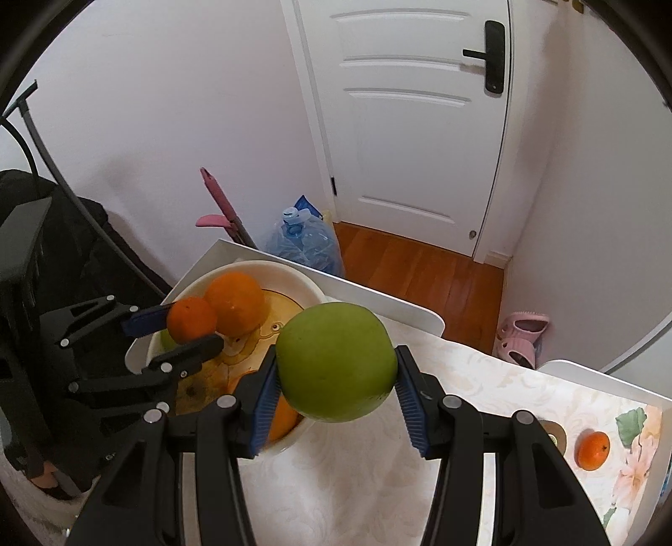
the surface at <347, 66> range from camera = 70.9 cm.
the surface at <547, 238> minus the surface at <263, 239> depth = -42.7 cm.
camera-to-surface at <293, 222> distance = 81.4 cm.
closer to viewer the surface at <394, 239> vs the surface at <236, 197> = The surface at <236, 197>.
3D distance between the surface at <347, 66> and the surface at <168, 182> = 75.9 cm.
